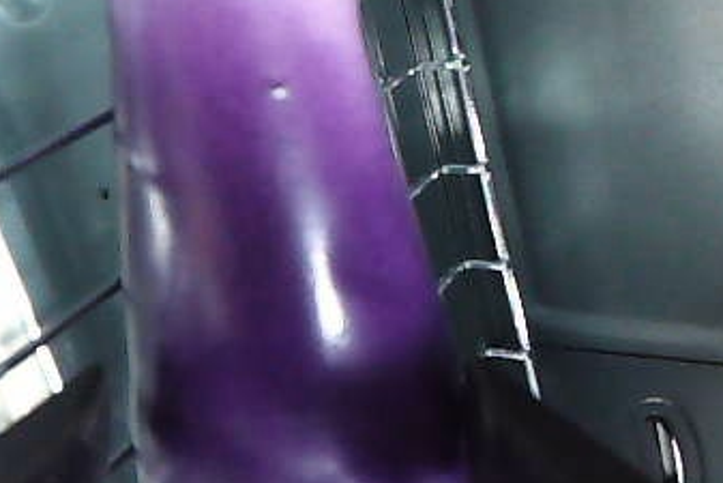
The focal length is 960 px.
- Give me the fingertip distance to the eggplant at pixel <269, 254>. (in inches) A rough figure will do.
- Approx. 1in
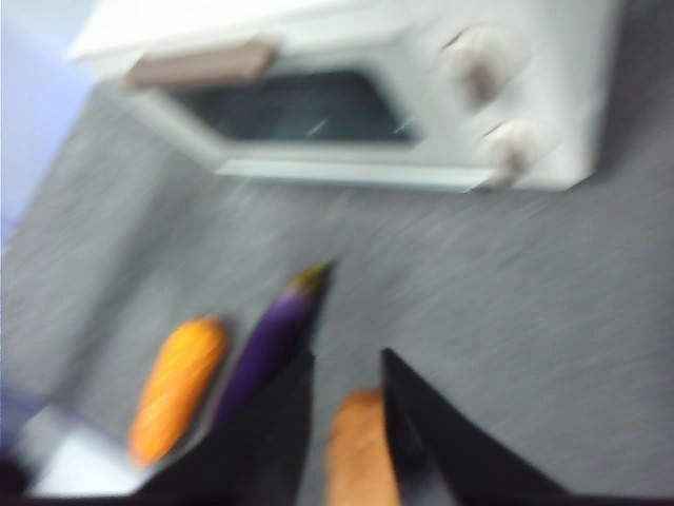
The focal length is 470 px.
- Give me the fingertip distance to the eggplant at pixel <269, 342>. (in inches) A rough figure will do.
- Approx. 10in
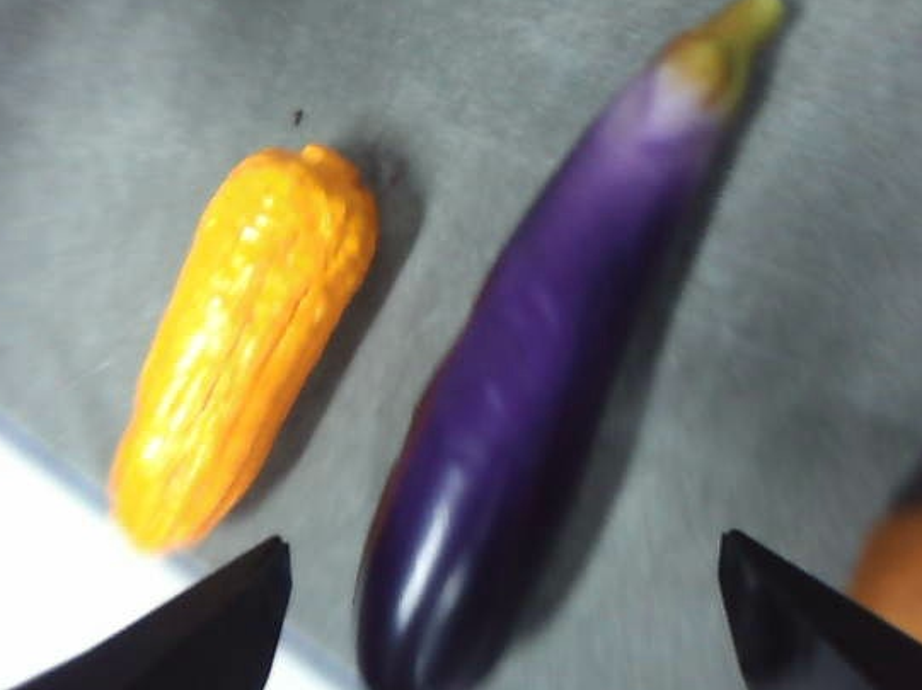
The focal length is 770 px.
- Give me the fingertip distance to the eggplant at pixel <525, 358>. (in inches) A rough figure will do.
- Approx. 3in
